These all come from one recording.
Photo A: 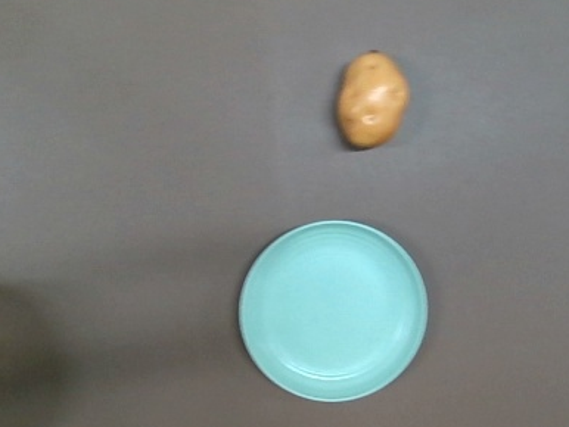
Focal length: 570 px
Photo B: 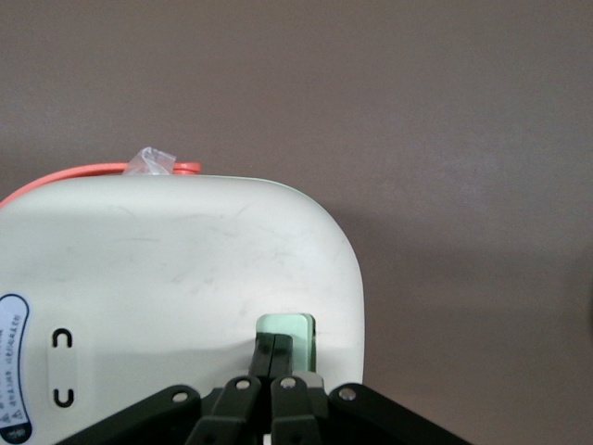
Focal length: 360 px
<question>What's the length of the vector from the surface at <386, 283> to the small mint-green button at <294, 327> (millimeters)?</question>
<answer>211</answer>
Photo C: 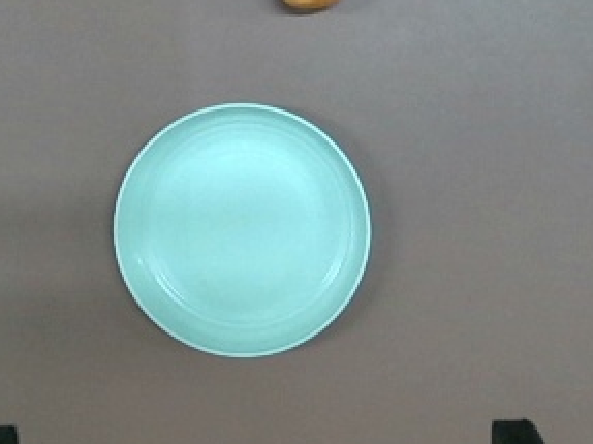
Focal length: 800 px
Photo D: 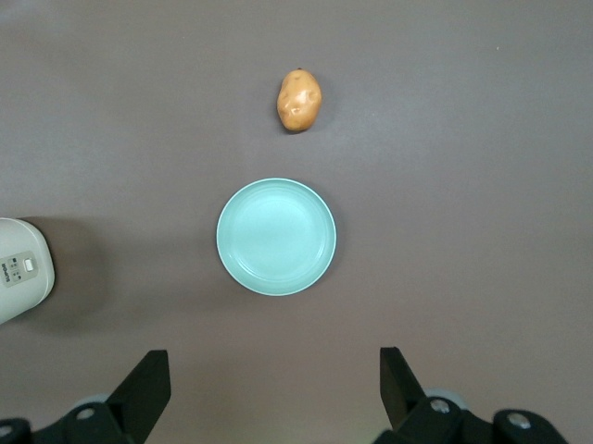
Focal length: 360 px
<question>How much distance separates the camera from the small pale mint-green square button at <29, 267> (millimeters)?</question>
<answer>550</answer>
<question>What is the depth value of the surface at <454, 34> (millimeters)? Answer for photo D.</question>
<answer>571</answer>
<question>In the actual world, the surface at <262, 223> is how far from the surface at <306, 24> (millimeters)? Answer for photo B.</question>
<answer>250</answer>
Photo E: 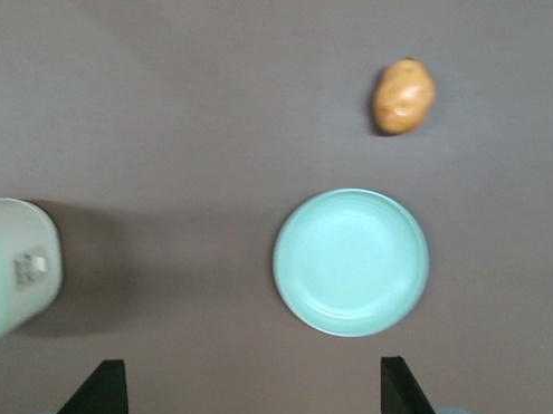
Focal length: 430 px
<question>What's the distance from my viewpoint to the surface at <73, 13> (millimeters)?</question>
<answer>565</answer>
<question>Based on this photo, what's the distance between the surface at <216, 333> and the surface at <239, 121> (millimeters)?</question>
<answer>296</answer>
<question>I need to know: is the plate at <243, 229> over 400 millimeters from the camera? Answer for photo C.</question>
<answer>yes</answer>
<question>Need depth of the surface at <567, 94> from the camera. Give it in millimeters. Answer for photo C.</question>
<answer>617</answer>
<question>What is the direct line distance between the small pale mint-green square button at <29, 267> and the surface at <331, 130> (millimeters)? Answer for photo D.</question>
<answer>525</answer>
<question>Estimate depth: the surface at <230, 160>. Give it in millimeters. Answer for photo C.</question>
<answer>625</answer>
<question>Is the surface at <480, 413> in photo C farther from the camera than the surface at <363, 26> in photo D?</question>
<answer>yes</answer>
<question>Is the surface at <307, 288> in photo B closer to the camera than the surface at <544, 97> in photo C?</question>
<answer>yes</answer>
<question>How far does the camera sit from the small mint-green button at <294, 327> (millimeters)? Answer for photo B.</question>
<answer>153</answer>
